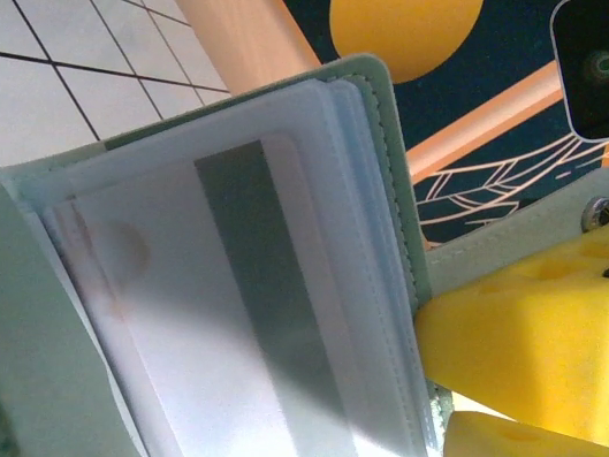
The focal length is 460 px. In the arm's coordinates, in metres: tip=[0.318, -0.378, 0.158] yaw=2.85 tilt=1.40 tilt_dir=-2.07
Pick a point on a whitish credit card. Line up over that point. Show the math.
Whitish credit card: at (246, 368)
Spot straight below the gripper: (272, 433)
Offset right in the image ≈ -0.017 m
Offset up in the image ≈ 0.002 m
Image right, in the arm's axes = (cos(yaw), sin(yaw)) = (cos(2.85), sin(2.85)) = (-0.958, 0.287)
Image up, in the arm's axes = (-sin(yaw), cos(yaw)) = (-0.287, -0.958)
Move = offset right × image right + offset up × image up = -0.017 × (-0.958, 0.287) + 0.002 × (-0.287, -0.958) = (0.016, -0.007) m
New position = tip + move = (0.318, -0.378) + (0.016, -0.007) = (0.334, -0.385) m
Length of the move = √(0.016² + (-0.007)²) = 0.017 m
Lined up before the move (within 0.02 m)? 0.017 < 0.02, so yes
